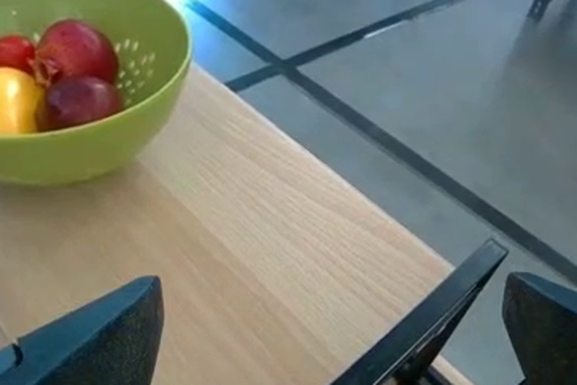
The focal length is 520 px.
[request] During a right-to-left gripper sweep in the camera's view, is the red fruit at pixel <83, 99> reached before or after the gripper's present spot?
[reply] after
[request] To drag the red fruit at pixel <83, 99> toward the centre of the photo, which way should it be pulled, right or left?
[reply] right
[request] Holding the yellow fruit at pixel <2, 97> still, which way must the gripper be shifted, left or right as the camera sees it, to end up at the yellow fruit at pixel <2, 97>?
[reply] left
